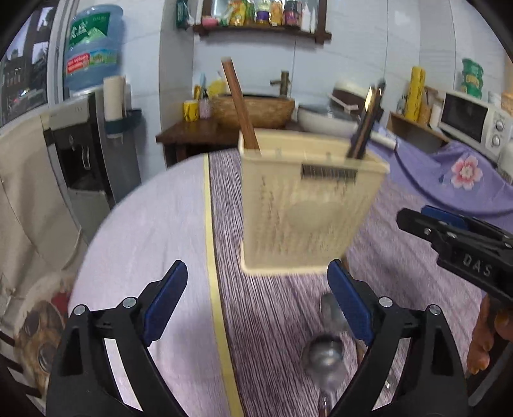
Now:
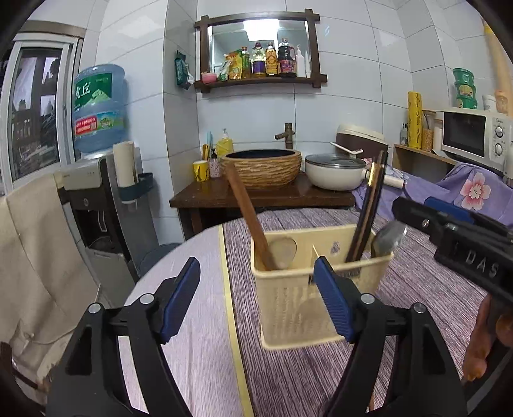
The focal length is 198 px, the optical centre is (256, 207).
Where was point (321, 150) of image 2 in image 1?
[316, 101]
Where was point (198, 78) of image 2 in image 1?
[198, 21]
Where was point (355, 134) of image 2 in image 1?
[352, 92]
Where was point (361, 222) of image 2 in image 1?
[355, 141]
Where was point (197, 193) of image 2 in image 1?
[184, 131]
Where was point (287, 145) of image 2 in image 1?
[282, 92]
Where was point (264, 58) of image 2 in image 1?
[270, 8]
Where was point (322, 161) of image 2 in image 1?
[316, 109]
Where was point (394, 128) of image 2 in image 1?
[393, 97]
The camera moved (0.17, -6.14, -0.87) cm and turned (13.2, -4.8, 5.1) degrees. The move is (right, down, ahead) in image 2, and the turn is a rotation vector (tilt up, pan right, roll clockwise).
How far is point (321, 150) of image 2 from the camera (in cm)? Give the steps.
Match in image 1: (316, 101)
Lens distortion: too large to triangulate
Depth by eye ≈ 114.1 cm
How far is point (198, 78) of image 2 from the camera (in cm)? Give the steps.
Match in image 1: (198, 21)
Lens distortion: too large to triangulate
Depth by eye ≈ 100.2 cm
